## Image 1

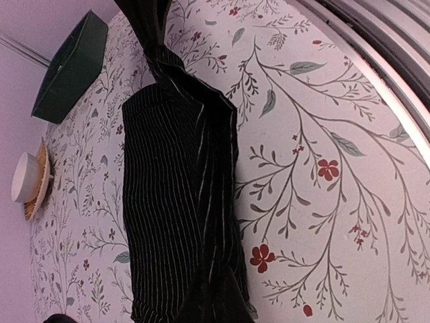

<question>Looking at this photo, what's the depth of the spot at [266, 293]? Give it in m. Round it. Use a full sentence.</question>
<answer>In camera coordinates, the spot at [266, 293] has a depth of 0.14 meters.</answer>
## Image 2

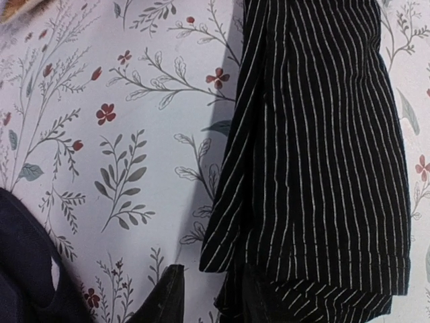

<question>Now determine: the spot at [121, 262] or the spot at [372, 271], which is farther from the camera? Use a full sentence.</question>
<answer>Checking the spot at [121, 262] against the spot at [372, 271], the farther from the camera turns out to be the spot at [121, 262].</answer>
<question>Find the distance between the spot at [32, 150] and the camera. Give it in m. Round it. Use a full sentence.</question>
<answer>From the lens, the spot at [32, 150] is about 0.15 meters away.</answer>
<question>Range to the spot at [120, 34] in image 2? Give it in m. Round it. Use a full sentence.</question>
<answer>The spot at [120, 34] in image 2 lies at roughly 0.16 meters from the camera.</answer>
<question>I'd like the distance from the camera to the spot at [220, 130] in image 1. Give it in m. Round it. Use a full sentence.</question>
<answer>The distance from the camera to the spot at [220, 130] in image 1 is 0.14 meters.</answer>
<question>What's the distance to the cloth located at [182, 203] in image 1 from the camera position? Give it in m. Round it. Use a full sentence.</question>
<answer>The distance from the camera to the cloth located at [182, 203] in image 1 comes out to 0.20 meters.</answer>
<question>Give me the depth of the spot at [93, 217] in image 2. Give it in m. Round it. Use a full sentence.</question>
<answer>Along the camera's viewing axis, the spot at [93, 217] in image 2 is 0.13 meters out.</answer>
